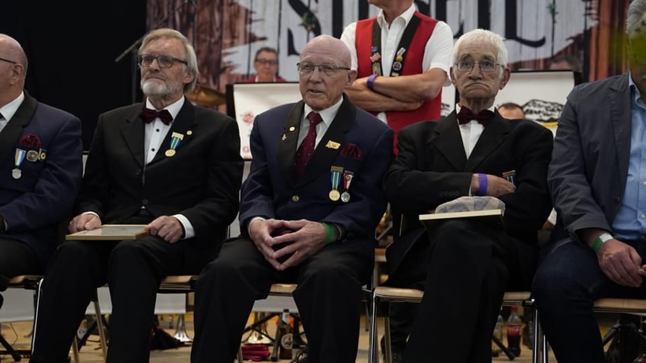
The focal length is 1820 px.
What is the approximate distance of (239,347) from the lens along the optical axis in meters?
7.02

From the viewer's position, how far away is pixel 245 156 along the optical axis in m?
11.4

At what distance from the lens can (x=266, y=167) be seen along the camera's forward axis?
309 inches

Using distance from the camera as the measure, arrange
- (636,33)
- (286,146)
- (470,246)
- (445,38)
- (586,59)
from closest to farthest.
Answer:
(636,33)
(470,246)
(286,146)
(445,38)
(586,59)

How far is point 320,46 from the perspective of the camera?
312 inches

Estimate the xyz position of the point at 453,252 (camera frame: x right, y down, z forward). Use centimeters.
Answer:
(46, 25, 642)

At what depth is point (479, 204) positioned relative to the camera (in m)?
6.73

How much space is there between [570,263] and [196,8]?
10.5m

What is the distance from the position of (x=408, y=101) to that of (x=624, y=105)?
2.11 metres

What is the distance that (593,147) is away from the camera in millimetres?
6918

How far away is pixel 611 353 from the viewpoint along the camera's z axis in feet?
30.5

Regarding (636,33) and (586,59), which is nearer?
(636,33)

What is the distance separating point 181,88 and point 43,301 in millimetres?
1671

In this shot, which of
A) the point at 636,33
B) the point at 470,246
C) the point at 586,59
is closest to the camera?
the point at 636,33

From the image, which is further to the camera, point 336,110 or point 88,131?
point 88,131

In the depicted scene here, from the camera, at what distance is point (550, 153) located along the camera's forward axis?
7508 millimetres

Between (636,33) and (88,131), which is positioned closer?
(636,33)

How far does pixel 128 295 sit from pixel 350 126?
1.35 m

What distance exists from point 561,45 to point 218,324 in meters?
9.37

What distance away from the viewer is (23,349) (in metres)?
10.6

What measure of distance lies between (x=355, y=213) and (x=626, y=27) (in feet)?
5.17

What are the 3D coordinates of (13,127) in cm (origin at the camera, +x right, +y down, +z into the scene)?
(-142, -25, 832)

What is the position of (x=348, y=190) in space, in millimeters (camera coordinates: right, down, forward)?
(108, 36, 7554)
